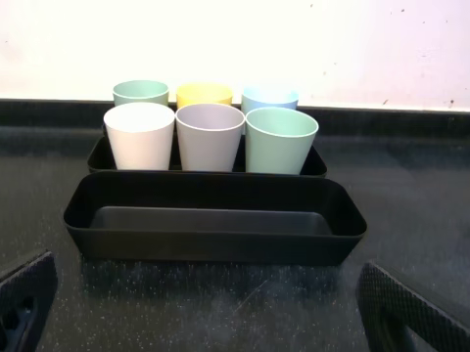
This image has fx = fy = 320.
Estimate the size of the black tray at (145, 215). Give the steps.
Physical size ≈ 26.7 cm
Edges: (65, 212), (364, 222)
Size in pixels = √((364 - 65)² + (222 - 212)²) = 299 px
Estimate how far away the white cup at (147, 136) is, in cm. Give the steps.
Physical size ≈ 6.6 cm
Edges: (108, 136), (171, 136)
Size in pixels = 171 - 108 = 63 px
Distance = focal length × physical size / size in pixels = 320 × 6.6 / 63 = 33.5 cm
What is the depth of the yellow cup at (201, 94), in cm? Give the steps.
Physical size ≈ 8.0 cm
Edges: (176, 96), (232, 92)
Size in pixels = √((232 - 176)² + (96 - 92)²) = 56 px
Distance = focal length × physical size / size in pixels = 320 × 8.0 / 56 = 45.7 cm
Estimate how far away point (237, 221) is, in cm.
33.3
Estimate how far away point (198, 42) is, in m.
0.471
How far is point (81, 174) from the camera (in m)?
0.412
